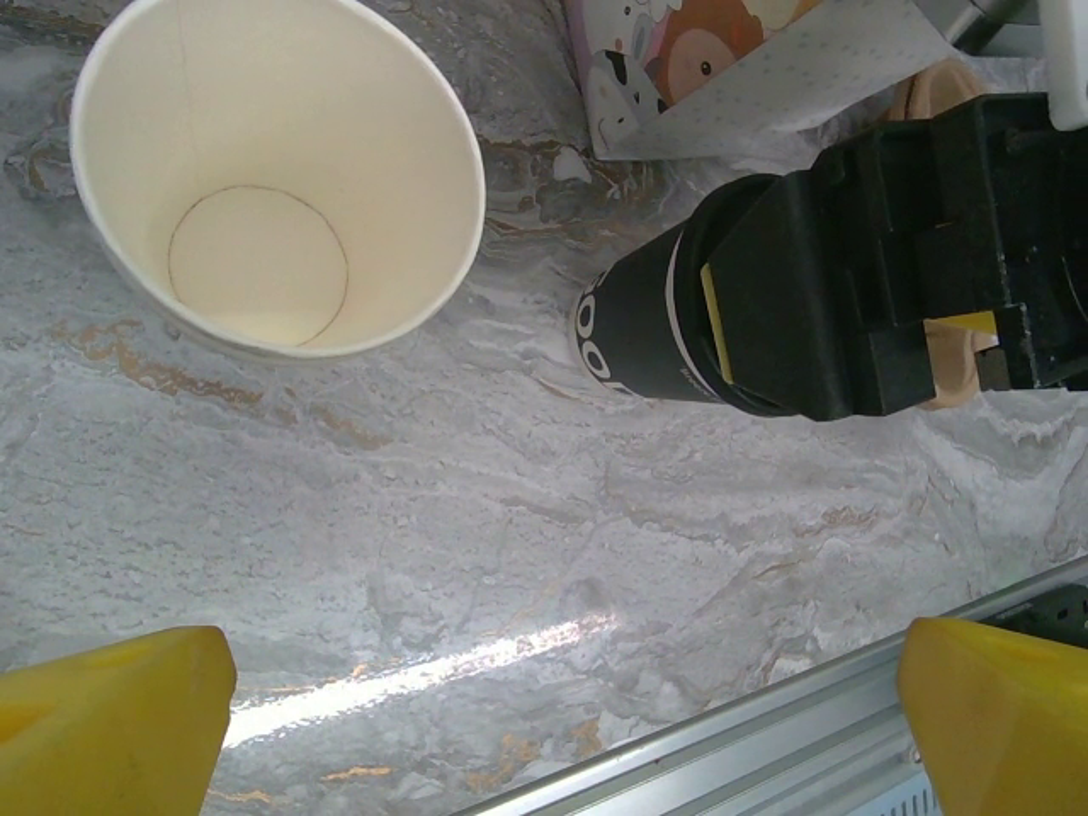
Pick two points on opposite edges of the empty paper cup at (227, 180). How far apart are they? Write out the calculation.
Physical size: about 8.8 cm
Edges: (75, 180), (485, 180)
Size in the image = 485 - 75 = 410 px
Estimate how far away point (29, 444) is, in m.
0.227
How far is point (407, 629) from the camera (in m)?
0.285
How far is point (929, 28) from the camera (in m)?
0.250
